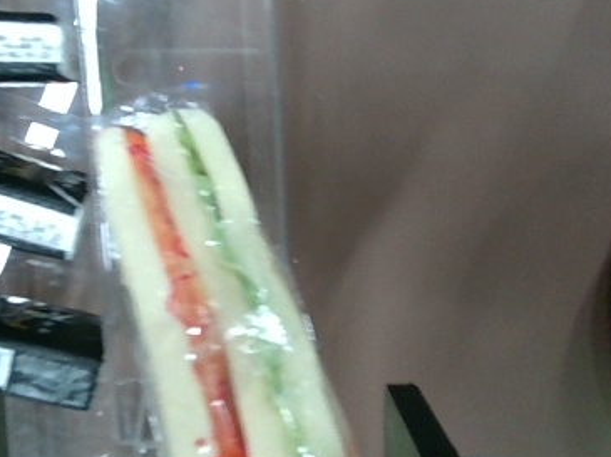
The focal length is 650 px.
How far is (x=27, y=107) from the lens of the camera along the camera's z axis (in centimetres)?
37.6

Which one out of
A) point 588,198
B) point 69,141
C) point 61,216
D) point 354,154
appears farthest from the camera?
point 588,198

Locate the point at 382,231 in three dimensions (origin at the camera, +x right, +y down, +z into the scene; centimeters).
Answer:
(5.0, 0.1, 43.3)

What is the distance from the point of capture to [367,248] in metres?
0.435

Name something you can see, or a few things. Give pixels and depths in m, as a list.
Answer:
- sandwich (220, 338): 0.197 m

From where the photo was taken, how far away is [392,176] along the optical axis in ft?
1.393

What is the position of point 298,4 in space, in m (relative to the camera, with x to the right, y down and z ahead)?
(-0.004, -0.139, 0.390)

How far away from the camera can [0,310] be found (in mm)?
290

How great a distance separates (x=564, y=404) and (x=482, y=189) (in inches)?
6.63

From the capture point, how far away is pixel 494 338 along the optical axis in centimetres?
46.3

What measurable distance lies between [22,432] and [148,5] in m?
0.283

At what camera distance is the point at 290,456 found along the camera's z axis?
182 millimetres

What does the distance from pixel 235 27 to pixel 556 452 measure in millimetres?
372

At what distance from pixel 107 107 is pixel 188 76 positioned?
147 mm

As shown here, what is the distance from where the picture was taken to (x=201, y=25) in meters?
0.384

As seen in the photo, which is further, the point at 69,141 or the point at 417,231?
the point at 417,231

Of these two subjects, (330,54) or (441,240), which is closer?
(330,54)

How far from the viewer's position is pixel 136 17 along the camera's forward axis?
37.7cm
